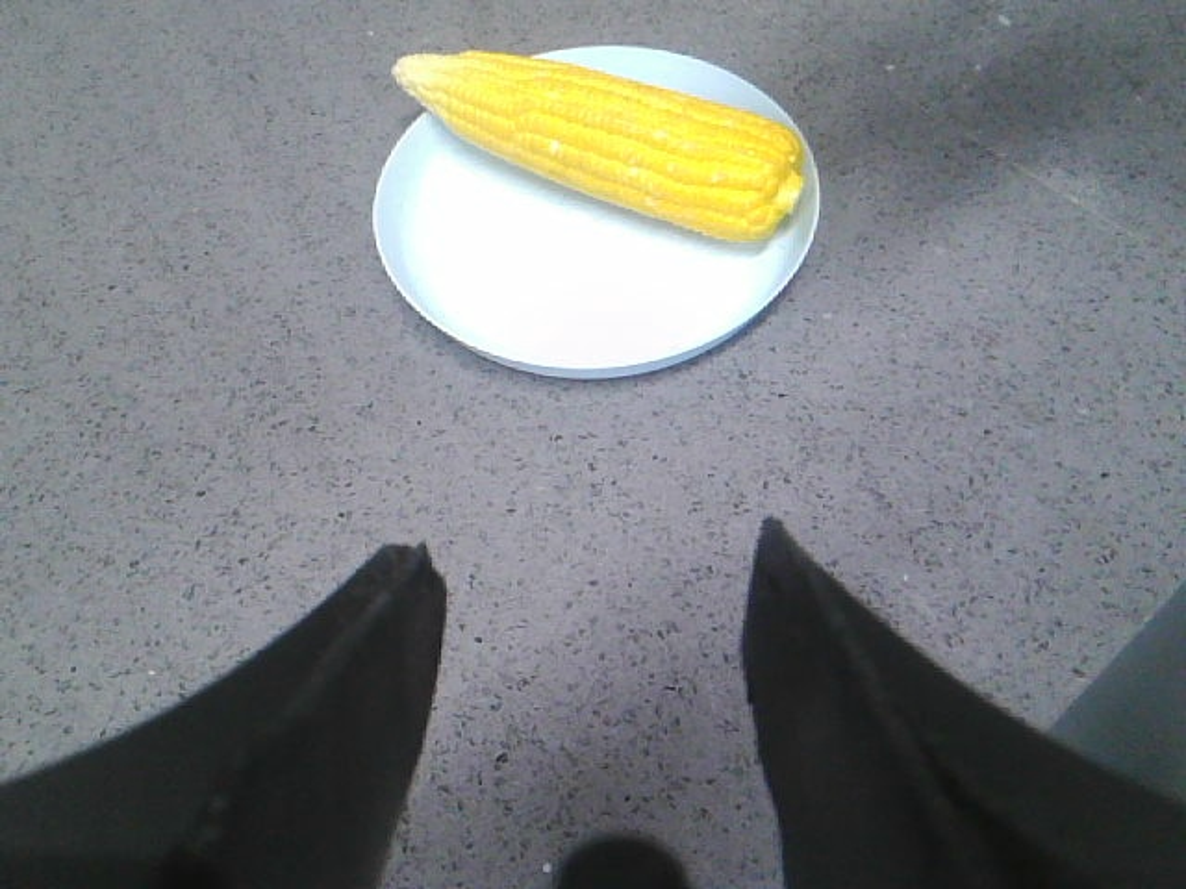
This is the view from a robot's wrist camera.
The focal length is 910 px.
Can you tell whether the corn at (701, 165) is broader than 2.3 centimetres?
Yes.
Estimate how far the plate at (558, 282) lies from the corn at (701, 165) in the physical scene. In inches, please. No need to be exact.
3 inches.
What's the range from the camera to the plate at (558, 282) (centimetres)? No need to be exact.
37 centimetres.
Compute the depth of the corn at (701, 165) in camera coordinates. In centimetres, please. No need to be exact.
35 centimetres.
